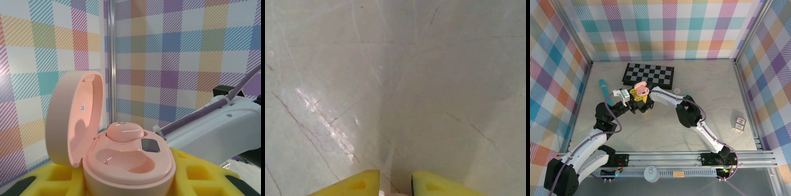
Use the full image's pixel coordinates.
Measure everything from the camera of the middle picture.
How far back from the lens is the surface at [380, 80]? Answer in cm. About 8.9 cm from the camera.
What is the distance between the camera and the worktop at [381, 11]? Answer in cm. Its depth is about 8.3 cm.
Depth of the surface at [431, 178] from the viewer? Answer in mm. It's 84 mm away.
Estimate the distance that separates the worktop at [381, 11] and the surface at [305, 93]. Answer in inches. My estimate is 1.5 in.
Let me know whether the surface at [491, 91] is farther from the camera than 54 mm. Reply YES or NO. YES
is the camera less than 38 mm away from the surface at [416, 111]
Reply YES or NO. NO
